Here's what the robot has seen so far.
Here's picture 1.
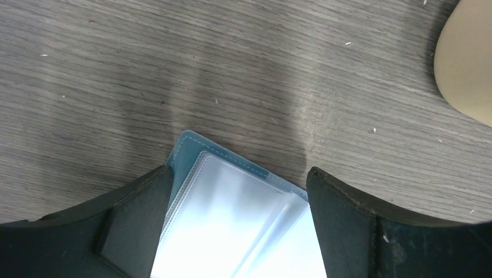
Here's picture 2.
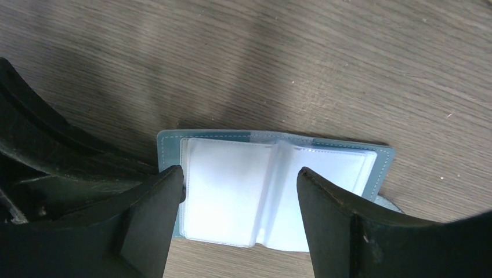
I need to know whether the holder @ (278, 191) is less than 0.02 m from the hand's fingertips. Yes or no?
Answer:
No.
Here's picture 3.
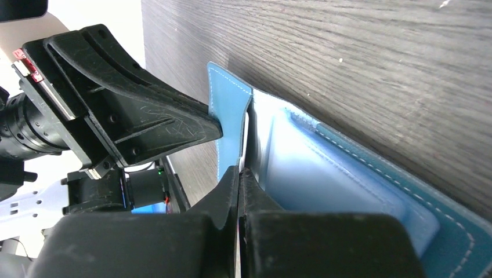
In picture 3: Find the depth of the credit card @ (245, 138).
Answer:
0.15 m.
